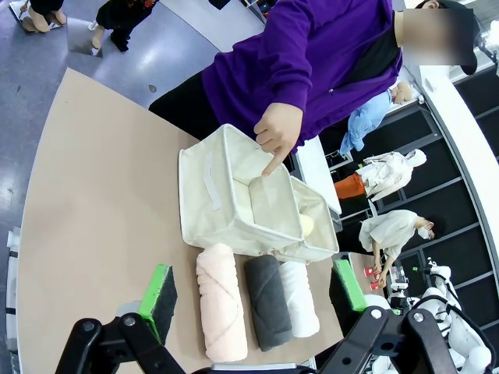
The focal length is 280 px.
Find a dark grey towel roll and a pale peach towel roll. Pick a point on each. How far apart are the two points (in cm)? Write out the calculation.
Dark grey towel roll: at (269, 308), depth: about 58.1 cm
Pale peach towel roll: at (222, 319), depth: about 44.7 cm
Offset in the image plane: about 9.6 cm
Depth offset = 58.1 - 44.7 = 13.4 cm
Straight-line distance = sqrt(offset in the image plane^2 + depth offset^2) = sqrt(9.6^2 + 13.4^2) = 16.5 cm
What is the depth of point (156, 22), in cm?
218.9
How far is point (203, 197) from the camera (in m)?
0.532
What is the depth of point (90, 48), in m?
1.441
